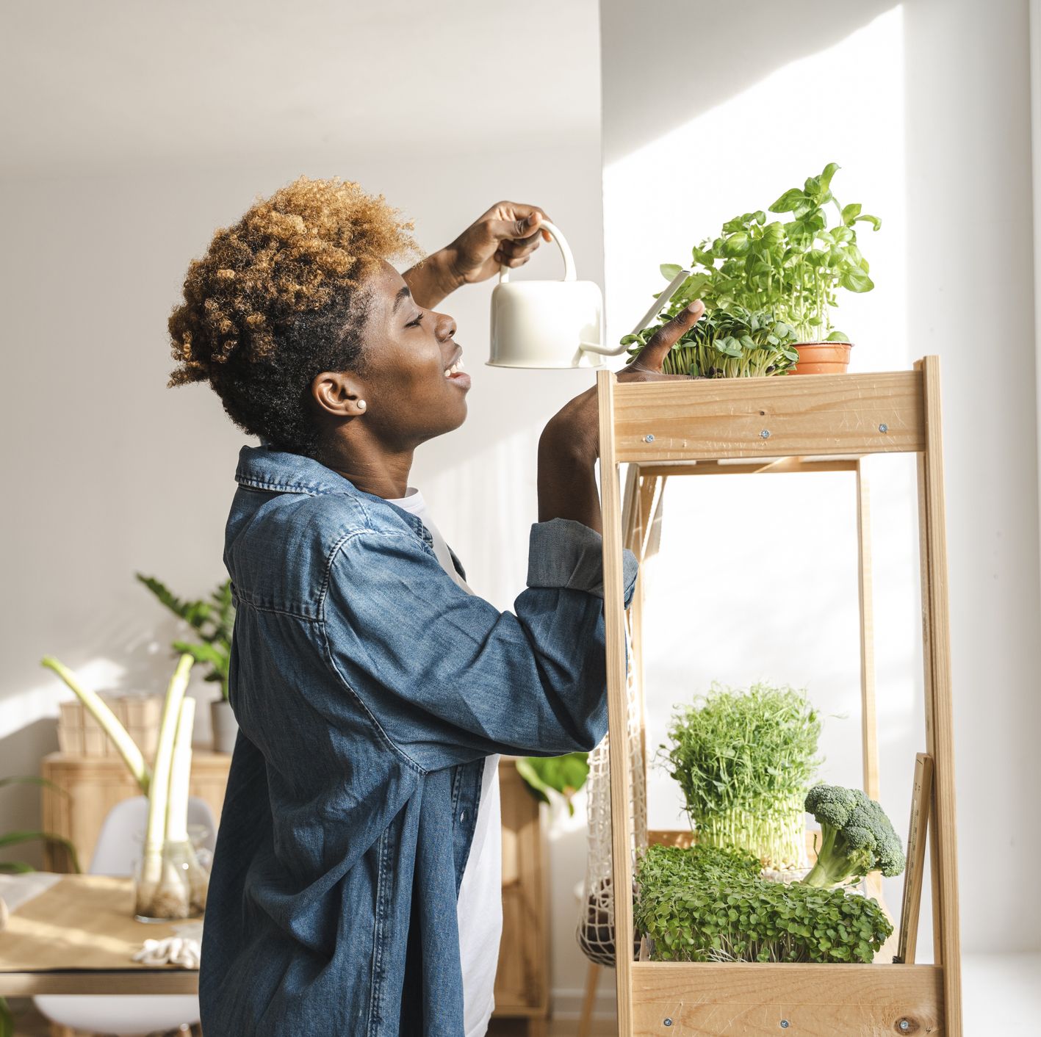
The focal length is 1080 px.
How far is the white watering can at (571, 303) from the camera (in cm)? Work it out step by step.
Opposite edges: (499, 273), (690, 273)
Physical span ≈ 17.7 cm
Apparent span = 690 - 499 = 191 px
Depth = focal length * physical span / apparent span = 1080 * 17.7 / 191 = 100.1 cm
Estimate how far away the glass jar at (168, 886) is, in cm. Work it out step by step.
Opposite edges: (170, 841), (170, 920)
Physical span ≈ 15.8 cm
Apparent span = 920 - 841 = 79 px
Depth = focal length * physical span / apparent span = 1080 * 15.8 / 79 = 216.0 cm
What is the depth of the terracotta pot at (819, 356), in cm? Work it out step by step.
Opposite edges: (793, 347), (852, 345)
Physical span ≈ 5.3 cm
Apparent span = sqrt((852 - 793)^2 + (347 - 345)^2) = 59 px
Depth = focal length * physical span / apparent span = 1080 * 5.3 / 59 = 97.0 cm
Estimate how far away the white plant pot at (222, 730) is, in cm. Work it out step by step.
Opposite edges: (222, 699), (226, 754)
Physical span ≈ 18.1 cm
Apparent span = sqrt((226 - 222)^2 + (754 - 699)^2) = 55 px
Depth = focal length * physical span / apparent span = 1080 * 18.1 / 55 = 355.4 cm
